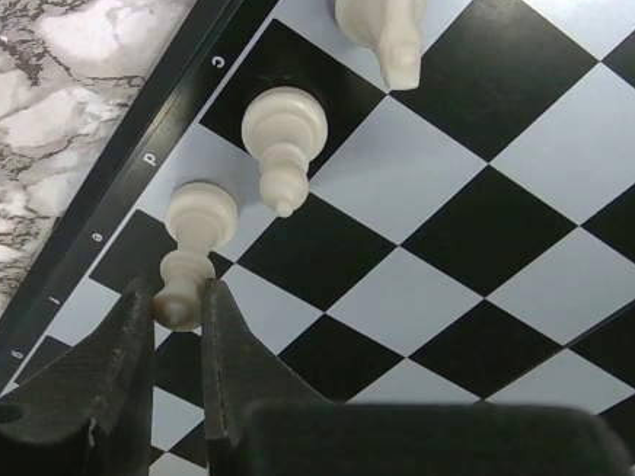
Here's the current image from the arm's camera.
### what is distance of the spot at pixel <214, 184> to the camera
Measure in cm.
16.0 cm from the camera.

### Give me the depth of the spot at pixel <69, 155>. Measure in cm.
Around 17.3 cm.

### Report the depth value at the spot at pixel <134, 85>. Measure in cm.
It's about 16.0 cm away.

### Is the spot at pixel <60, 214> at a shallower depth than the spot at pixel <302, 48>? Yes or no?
No

